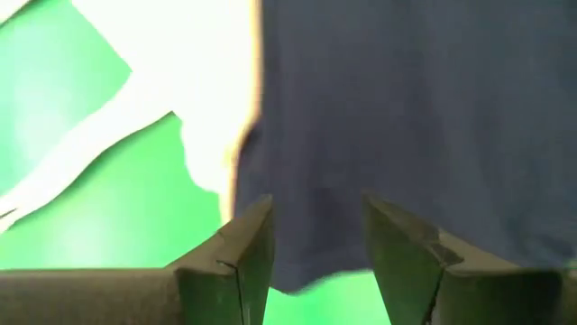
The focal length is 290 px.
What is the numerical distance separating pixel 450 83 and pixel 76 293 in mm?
250

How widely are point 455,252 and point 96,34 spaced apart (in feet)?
0.84

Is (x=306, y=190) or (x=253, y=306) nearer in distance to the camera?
(x=253, y=306)

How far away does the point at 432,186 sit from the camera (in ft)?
0.74

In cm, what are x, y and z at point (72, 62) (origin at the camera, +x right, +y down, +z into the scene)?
(-15.9, -7.4, 21.5)

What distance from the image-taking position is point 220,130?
0.718 ft

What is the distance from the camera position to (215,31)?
21.1cm

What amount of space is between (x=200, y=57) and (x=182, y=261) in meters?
0.19

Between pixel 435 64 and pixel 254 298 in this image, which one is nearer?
pixel 254 298

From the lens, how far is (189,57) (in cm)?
21.3

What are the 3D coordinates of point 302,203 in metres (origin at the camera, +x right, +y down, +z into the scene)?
(0.012, 0.031, 0.219)

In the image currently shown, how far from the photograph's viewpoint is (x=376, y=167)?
8.74 inches

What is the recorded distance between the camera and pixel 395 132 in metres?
0.22

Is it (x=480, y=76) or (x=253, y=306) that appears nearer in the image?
(x=253, y=306)

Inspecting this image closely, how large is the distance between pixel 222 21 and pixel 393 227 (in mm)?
192

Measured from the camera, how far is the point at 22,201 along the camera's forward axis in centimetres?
22.5

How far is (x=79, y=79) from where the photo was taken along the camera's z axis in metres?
0.22

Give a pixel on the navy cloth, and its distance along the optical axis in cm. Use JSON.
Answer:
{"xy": [406, 117], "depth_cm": 21.9}
